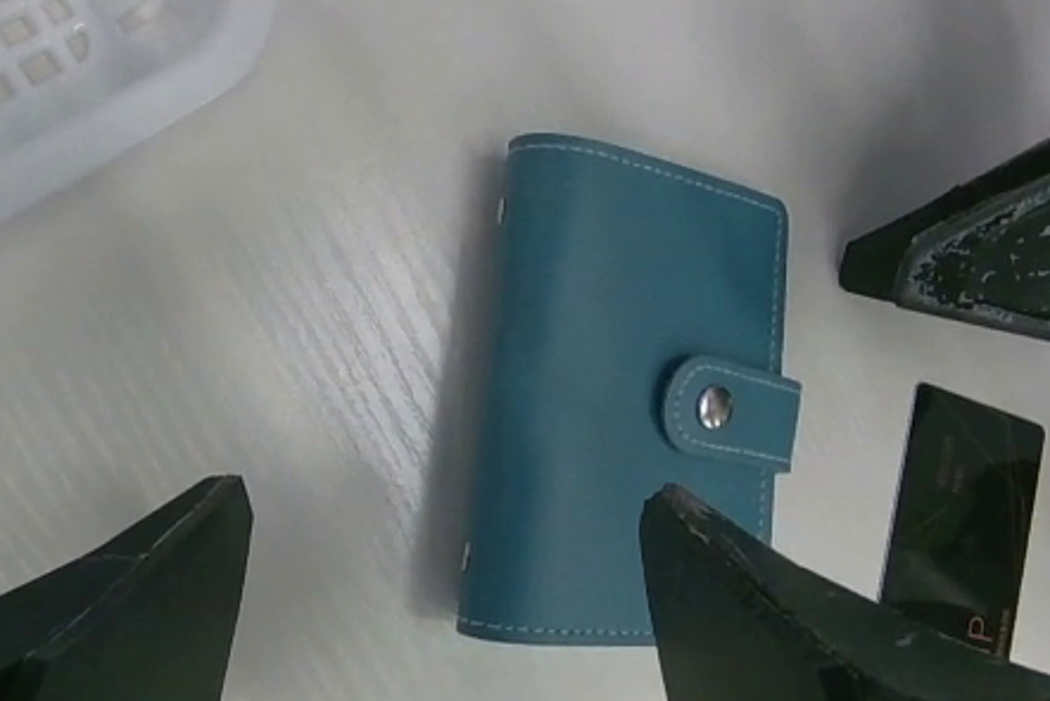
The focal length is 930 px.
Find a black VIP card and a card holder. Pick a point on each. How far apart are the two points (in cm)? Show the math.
Black VIP card: pixel (960, 528), depth ≈ 26.0 cm
Card holder: pixel (640, 326), depth ≈ 19.8 cm
Gap across the image ≈ 11.8 cm
Depth gap = 26.0 - 19.8 = 6.2 cm
Distance = √(gap across the image² + depth gap²) = √(11.8² + 6.2²) = 13.3 cm
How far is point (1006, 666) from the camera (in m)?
0.080
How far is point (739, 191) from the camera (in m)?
0.212
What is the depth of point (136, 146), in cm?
17.7
